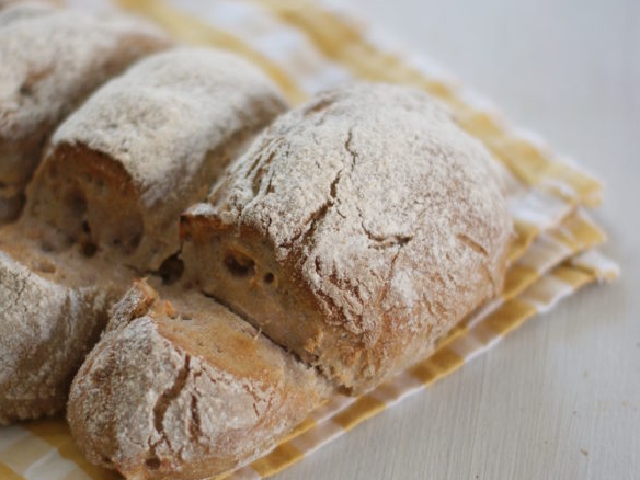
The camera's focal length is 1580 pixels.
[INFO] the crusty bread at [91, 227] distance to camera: 41.7 centimetres
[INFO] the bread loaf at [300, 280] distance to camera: 38.0 centimetres
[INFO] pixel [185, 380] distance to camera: 37.0 centimetres
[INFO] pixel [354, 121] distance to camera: 40.6 centimetres
